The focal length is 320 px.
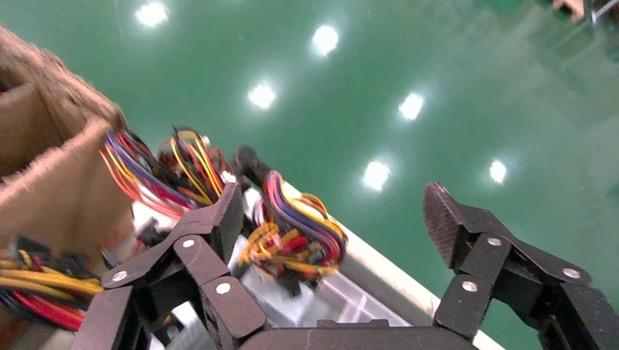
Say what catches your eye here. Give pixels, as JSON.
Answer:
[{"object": "power supply", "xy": [295, 237]}]

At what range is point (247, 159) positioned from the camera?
410 mm

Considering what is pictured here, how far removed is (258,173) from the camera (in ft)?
1.377
